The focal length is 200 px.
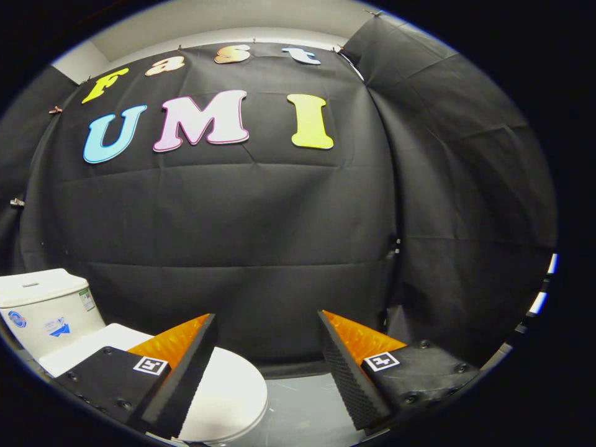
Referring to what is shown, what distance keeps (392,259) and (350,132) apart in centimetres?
61.8

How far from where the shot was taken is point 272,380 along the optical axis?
22.11 inches

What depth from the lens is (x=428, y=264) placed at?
0.611 metres

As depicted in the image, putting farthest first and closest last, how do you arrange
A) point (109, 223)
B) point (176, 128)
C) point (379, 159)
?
point (379, 159) → point (176, 128) → point (109, 223)

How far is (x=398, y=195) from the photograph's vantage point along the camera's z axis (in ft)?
2.482

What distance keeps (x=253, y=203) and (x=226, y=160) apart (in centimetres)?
20.0

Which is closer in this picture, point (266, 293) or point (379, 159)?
point (266, 293)

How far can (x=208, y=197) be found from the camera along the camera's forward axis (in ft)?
2.019

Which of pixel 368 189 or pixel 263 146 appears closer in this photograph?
pixel 263 146

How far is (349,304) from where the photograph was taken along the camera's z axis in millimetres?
720

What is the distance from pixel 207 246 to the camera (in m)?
0.604

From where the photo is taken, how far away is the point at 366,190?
29.45 inches

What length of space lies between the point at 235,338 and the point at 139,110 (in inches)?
45.72

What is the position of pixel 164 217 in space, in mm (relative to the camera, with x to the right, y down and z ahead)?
(-438, -27, 572)

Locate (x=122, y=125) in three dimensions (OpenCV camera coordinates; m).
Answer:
(-0.717, -0.507, 0.521)

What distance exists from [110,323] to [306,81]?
1500 mm

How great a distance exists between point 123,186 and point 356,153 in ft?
2.980

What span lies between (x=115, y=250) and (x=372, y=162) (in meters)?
1.058

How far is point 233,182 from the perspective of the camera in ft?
2.097

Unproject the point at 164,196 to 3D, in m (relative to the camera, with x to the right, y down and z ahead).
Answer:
(-0.446, -0.112, 0.576)

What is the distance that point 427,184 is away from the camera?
24.73 inches

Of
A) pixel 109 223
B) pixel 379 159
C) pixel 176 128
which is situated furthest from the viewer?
pixel 379 159

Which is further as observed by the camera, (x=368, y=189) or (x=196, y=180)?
(x=368, y=189)
